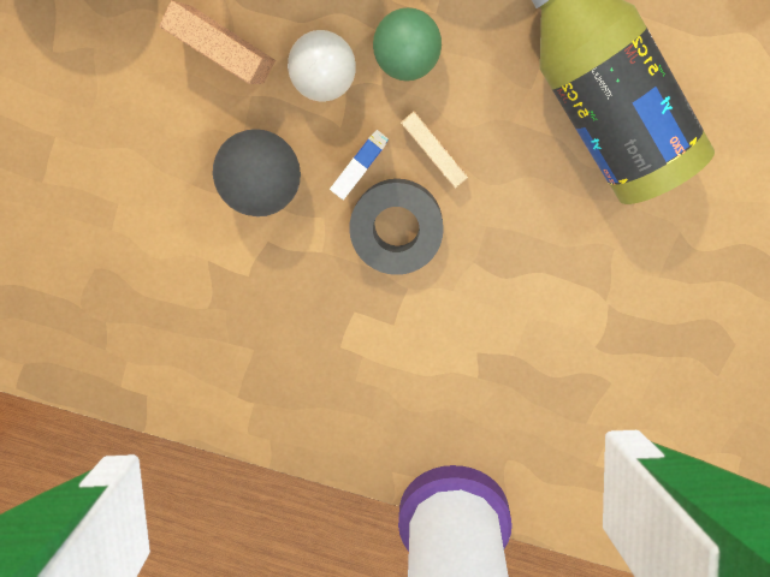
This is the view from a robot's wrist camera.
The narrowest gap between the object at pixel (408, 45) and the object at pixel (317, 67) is 1.3 cm.
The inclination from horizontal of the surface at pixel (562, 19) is 42°.
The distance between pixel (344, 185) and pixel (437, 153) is 7.9 cm.
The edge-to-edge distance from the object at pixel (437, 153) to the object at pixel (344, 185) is 1.4 cm.
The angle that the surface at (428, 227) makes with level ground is 0°.
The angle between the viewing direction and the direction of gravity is 18°.
